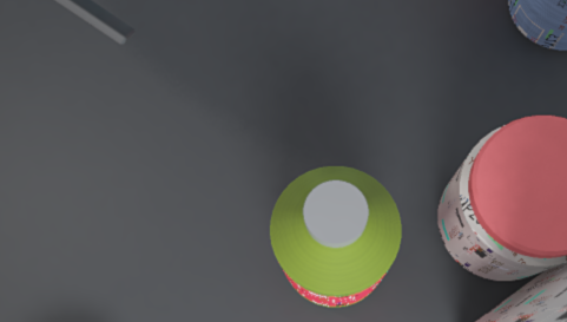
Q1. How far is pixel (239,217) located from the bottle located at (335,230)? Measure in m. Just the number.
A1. 0.177

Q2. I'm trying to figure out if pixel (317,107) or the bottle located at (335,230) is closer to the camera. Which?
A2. bottle located at (335,230)

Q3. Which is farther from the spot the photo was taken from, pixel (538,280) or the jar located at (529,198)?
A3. pixel (538,280)

